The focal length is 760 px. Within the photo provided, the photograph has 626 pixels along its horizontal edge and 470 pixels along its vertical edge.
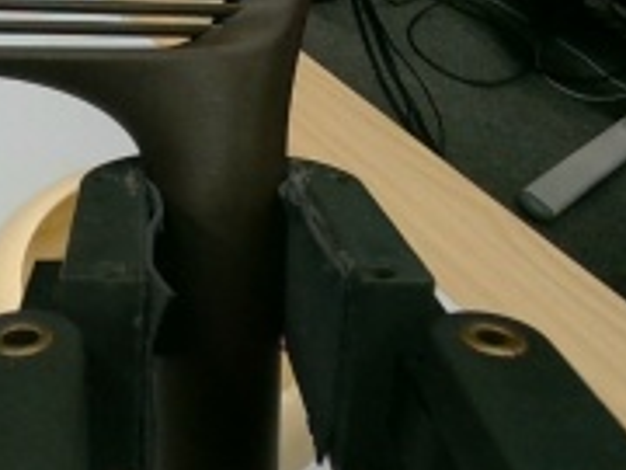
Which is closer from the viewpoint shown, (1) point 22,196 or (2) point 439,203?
(1) point 22,196

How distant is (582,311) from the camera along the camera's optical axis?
39.9cm

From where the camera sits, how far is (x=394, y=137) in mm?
442

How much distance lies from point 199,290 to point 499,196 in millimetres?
1386

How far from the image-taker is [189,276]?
8.5 centimetres

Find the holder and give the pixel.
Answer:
(15, 266)

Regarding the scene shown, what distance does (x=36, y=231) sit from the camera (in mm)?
189

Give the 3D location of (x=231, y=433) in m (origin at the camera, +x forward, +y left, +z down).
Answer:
(0.088, 0.010, 0.022)

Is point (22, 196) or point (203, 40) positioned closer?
point (203, 40)

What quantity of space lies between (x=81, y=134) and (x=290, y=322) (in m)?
0.284

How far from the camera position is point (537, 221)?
55.68 inches

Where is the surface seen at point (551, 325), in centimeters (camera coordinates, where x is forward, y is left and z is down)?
(38.7, -10.8, 4.1)

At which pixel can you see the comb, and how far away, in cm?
(234,22), 7.4 cm

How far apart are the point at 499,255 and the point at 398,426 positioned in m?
0.337

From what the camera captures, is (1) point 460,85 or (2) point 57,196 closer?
(2) point 57,196

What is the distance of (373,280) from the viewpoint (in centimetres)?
7.4

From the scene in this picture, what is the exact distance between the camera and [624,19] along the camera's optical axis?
1841 millimetres

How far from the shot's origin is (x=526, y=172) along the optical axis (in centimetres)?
149.2
